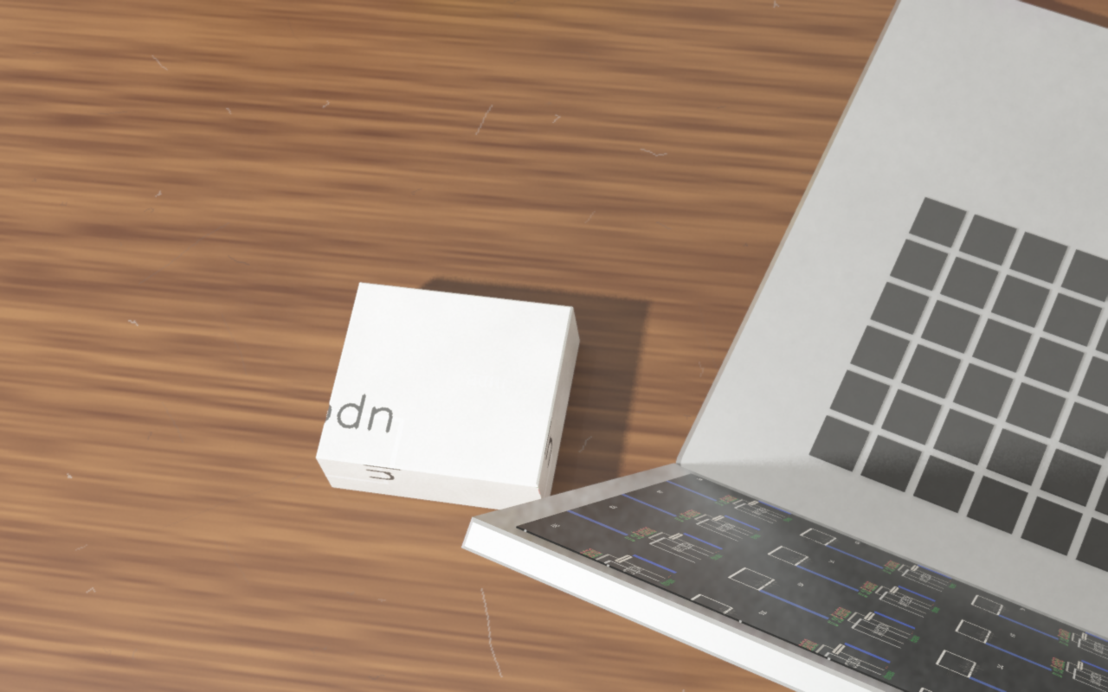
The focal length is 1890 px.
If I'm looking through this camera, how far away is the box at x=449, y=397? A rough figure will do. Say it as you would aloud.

six hundred fifty-nine millimetres

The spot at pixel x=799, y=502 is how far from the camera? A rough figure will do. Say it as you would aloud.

six hundred forty-seven millimetres

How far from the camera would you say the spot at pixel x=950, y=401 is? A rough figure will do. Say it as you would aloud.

six hundred fifty-eight millimetres

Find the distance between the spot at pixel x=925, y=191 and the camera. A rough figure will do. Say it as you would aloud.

six hundred ninety-six millimetres

